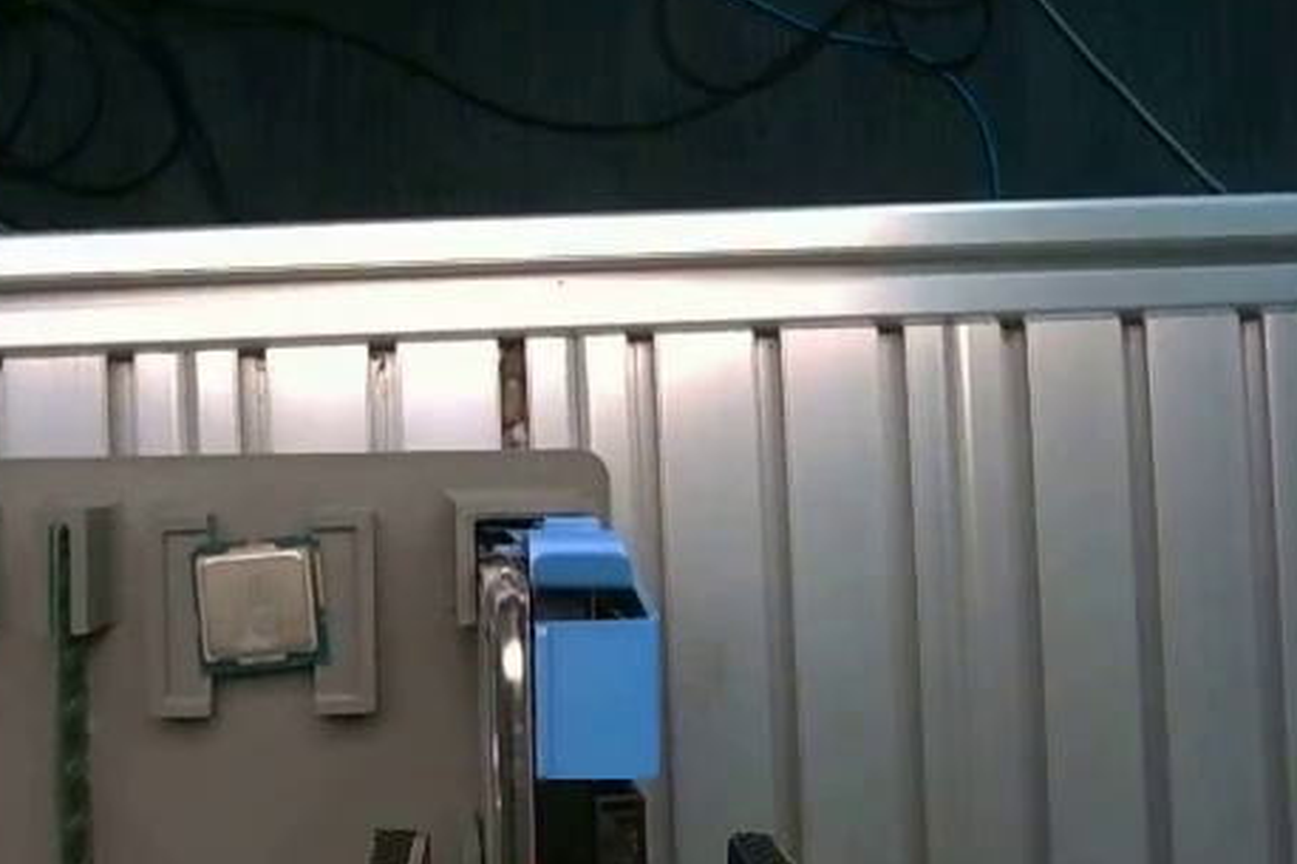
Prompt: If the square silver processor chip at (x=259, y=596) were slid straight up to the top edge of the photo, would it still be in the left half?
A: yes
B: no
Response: A: yes

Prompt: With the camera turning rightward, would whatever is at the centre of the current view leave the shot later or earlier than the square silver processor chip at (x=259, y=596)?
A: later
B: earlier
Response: A: later

